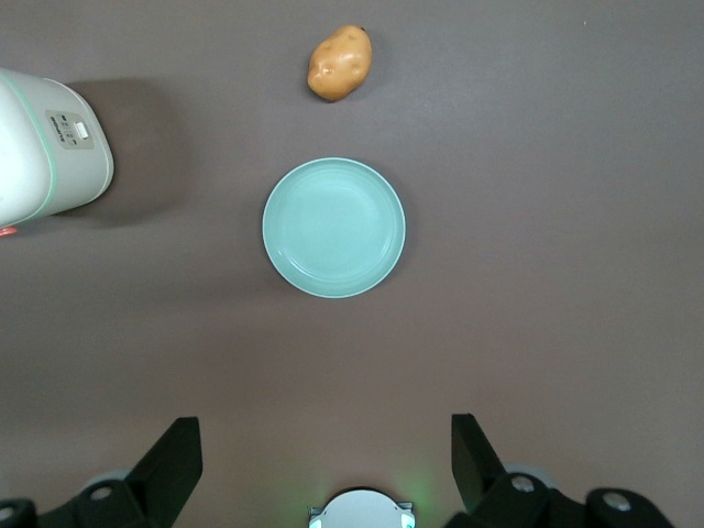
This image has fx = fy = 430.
the small button panel distance from lens (cm) = 48
pale green plate pixel = (333, 227)
